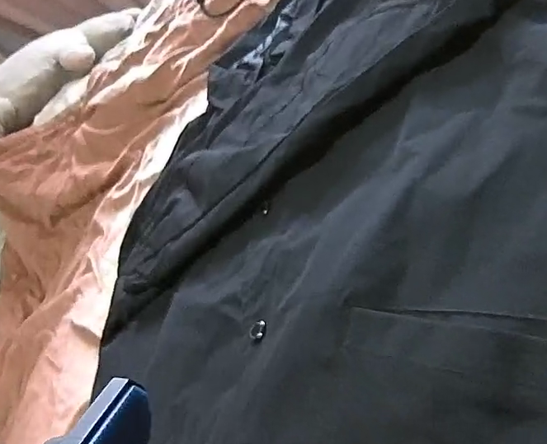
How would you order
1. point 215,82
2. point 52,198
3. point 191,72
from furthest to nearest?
point 52,198 → point 191,72 → point 215,82

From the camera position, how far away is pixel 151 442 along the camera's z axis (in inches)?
13.75

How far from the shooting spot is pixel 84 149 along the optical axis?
0.906 metres

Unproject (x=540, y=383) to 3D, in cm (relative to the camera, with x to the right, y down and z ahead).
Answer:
(9.3, 5.8, 15.6)

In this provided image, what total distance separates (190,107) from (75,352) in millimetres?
376

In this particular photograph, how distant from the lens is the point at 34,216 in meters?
0.985

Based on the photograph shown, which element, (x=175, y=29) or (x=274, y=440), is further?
(x=175, y=29)

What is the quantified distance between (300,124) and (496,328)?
21.5 centimetres

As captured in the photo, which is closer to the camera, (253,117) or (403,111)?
(403,111)

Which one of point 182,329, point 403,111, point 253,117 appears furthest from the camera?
point 253,117

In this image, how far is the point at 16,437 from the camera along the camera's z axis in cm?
72.5

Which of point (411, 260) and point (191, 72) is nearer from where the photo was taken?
point (411, 260)

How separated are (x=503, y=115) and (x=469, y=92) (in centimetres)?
3.4

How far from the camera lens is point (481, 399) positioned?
171mm

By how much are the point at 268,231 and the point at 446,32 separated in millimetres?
179

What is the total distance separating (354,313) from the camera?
0.790ft

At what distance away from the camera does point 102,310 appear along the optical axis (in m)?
0.614

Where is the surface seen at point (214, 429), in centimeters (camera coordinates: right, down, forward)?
(-3.9, 12.4, 29.0)

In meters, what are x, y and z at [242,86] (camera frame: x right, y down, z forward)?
(-0.037, -0.148, 0.550)

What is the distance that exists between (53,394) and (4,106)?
0.730 m

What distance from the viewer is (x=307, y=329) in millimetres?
261

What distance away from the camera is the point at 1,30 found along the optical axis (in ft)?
5.189

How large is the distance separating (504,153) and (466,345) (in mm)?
91
